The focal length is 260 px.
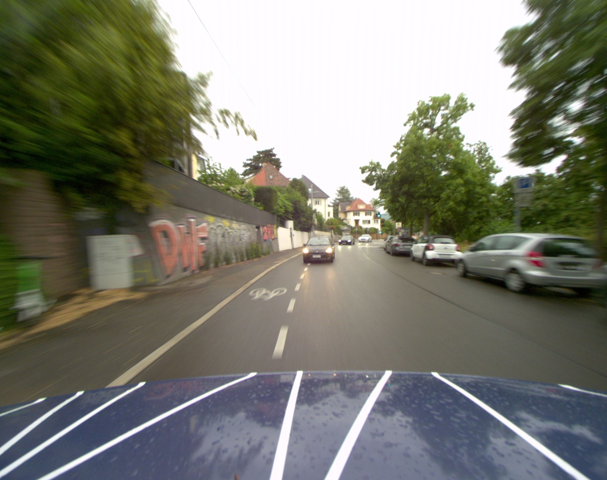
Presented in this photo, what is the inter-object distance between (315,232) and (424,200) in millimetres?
21162

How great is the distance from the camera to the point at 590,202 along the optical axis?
14.4 meters

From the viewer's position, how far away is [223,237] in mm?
11726

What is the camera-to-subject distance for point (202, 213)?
10791 millimetres

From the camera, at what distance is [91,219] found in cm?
676

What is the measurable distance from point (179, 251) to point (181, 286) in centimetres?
125

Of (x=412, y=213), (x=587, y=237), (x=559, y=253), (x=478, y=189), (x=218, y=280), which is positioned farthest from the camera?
(x=412, y=213)

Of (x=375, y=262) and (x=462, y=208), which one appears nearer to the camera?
(x=375, y=262)

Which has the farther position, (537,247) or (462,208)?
(462,208)

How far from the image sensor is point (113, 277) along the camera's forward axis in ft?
22.2

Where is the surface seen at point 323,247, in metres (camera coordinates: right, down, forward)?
(1.12, 0.45, 15.37)

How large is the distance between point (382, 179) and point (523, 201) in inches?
578

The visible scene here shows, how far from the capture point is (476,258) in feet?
28.2

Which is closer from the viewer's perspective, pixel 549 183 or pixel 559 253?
pixel 559 253

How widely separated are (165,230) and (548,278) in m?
10.4

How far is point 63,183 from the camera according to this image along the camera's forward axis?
19.2 feet

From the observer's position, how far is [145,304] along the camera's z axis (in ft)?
20.3

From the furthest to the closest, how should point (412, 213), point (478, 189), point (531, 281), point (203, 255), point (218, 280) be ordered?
point (412, 213)
point (478, 189)
point (203, 255)
point (218, 280)
point (531, 281)

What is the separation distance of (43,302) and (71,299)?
5.17 ft

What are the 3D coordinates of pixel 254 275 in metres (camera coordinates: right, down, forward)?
(-2.00, 1.40, 10.55)

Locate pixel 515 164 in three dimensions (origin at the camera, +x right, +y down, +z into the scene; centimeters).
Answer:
(603, -215, 758)

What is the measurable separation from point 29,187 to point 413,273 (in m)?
11.7

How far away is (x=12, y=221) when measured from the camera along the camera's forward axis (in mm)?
4784
